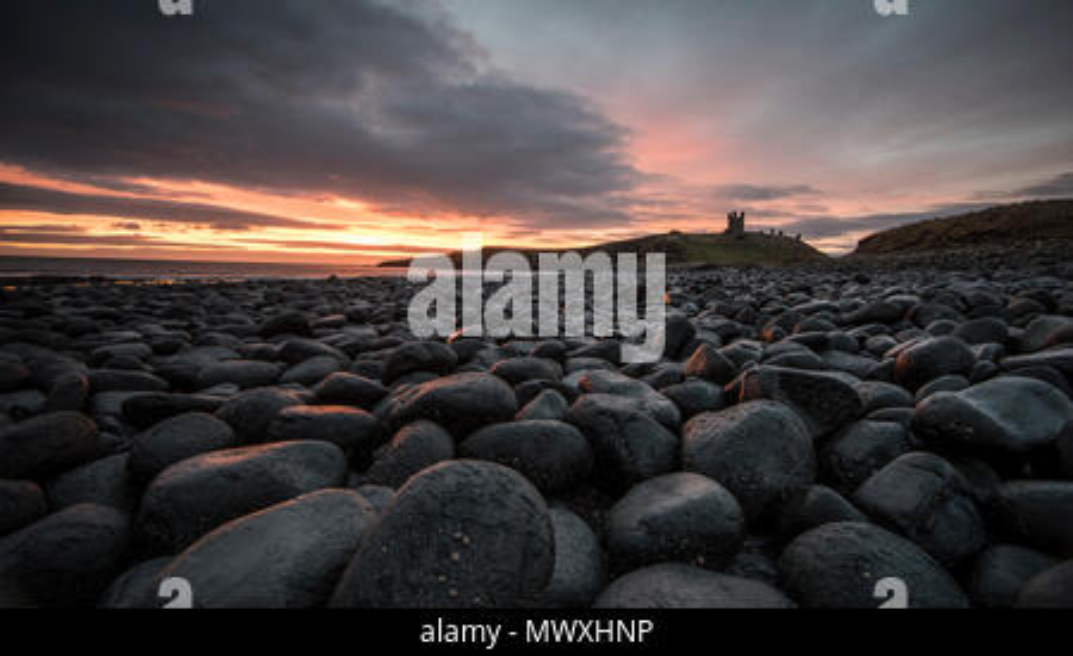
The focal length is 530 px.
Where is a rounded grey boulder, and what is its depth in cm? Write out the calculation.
Location: (456, 542)
Edge pixels: (339, 583), (549, 518)
Size in pixels = sqrt((549 - 339)^2 + (583 - 518)^2) = 220 px
True size: about 39.0 cm
Depth = focal length * true size / size in pixels = 530 * 39.0 / 220 = 94.0 cm
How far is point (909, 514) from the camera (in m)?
1.174
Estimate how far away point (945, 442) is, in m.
1.371
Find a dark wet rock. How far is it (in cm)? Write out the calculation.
Location: (282, 566)
Edge pixels: (153, 604), (375, 516)
Size in pixels = sqrt((375 - 153)^2 + (604 - 516)^2) = 239 px
True size: about 46.1 cm
Depth = focal length * true size / size in pixels = 530 * 46.1 / 239 = 102.2 cm
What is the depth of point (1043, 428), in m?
1.329
